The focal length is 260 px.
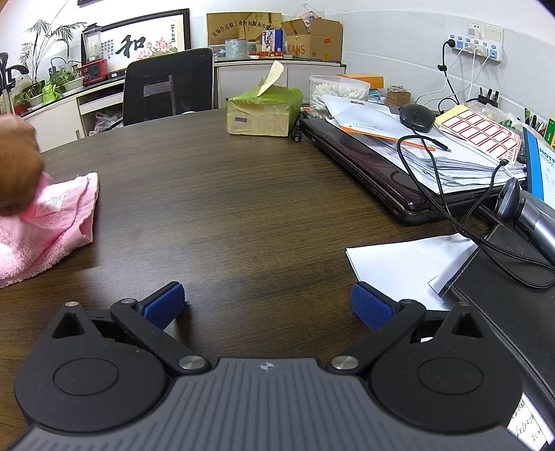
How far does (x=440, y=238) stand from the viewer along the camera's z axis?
0.190 meters

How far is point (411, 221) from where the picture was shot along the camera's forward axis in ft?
0.619

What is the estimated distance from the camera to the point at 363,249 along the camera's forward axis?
0.590 feet

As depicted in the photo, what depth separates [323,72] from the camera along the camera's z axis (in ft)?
4.328

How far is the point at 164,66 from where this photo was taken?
0.807m

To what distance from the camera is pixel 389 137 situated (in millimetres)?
247

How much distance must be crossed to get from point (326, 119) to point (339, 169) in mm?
107

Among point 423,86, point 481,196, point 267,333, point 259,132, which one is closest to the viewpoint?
point 267,333

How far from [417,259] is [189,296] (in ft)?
0.533

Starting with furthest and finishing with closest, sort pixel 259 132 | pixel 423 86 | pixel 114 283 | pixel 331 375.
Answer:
pixel 423 86, pixel 259 132, pixel 114 283, pixel 331 375

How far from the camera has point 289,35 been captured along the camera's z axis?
1.392m

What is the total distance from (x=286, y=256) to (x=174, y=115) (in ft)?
3.183

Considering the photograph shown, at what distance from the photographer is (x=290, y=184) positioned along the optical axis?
0.833 ft

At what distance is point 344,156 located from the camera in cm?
25.9

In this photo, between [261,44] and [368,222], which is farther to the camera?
[261,44]

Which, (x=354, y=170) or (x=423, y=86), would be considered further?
(x=423, y=86)

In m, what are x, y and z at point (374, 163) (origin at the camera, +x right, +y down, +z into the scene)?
(0.100, -0.063, 0.232)

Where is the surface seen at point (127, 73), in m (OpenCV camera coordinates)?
(-0.601, -0.652, 0.820)

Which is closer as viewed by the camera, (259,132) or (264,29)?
(259,132)

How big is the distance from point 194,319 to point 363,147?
0.240 metres

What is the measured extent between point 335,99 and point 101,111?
143.6cm

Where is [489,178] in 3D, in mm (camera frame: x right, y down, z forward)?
(245, -56, 208)

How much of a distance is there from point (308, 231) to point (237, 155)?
0.156 metres
